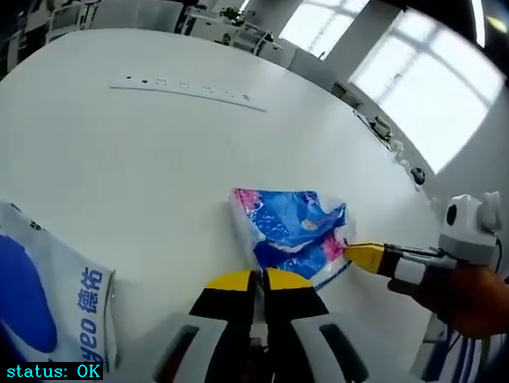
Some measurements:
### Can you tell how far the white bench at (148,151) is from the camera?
16.5 cm

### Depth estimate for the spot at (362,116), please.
120.2 cm

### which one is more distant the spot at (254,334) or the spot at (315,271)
the spot at (315,271)

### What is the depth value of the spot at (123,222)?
11.7 cm

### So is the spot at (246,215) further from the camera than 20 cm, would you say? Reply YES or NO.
NO

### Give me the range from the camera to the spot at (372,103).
185.7 cm

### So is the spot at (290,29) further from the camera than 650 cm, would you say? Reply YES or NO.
NO

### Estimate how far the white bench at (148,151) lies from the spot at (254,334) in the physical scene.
18.7 cm

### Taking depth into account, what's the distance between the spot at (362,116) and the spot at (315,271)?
146.3 cm

